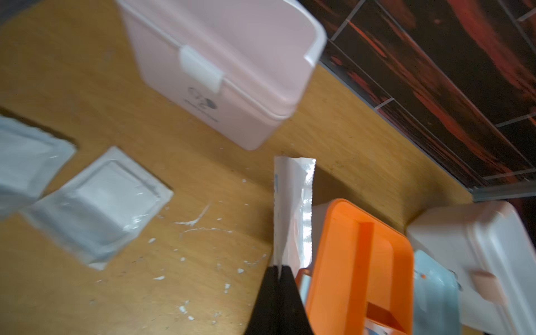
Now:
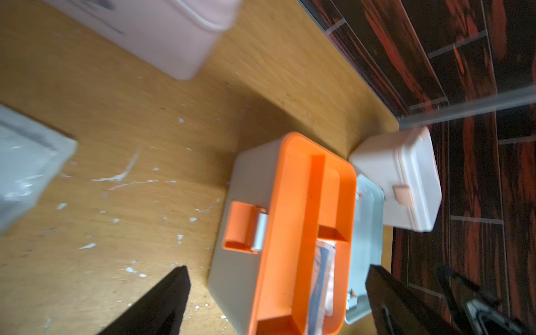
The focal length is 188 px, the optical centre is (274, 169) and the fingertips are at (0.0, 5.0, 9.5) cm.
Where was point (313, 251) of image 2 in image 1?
[360, 331]
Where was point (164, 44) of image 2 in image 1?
[242, 128]
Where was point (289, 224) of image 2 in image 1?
[333, 294]
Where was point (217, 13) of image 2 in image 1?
[284, 109]
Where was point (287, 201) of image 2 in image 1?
[331, 267]
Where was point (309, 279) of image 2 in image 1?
out of view
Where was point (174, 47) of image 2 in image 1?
[248, 129]
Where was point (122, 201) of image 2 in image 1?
[190, 243]
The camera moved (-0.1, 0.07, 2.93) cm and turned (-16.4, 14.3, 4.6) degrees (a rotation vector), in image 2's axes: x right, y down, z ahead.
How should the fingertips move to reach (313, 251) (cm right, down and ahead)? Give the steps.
Match in image 1: (360, 331)
Lens distortion: small
Corrected for the turn = (360, 331) rotated by (16.4, -14.3, -4.6) degrees = (307, 243)
Shift in y = 243 − 251 = -8 px, too small to triangulate
Estimated depth ≈ 22.7 cm
Right of the camera ≈ 4.7 cm
Down from the camera ≈ 9.2 cm
Offset = (right, down, depth) − fingertips = (4.7, 9.2, 22.7) − (0.0, 5.0, 9.5) = (4.7, 4.2, 13.2) cm
Would closing now pinch that exact spot? no
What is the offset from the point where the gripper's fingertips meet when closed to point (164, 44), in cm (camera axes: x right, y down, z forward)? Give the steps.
Match in image 1: (242, 128)
Lens distortion: small, but non-square pixels can throw off triangulation
Estimated depth ≈ 19.9 cm
Right of the camera ≈ -11.6 cm
Down from the camera ≈ -12.4 cm
Offset = (right, down, depth) − fingertips = (-11.6, -12.4, 19.9) − (0.0, 5.0, 9.5) = (-11.6, -17.4, 10.4) cm
Would closing now pinch that exact spot? no
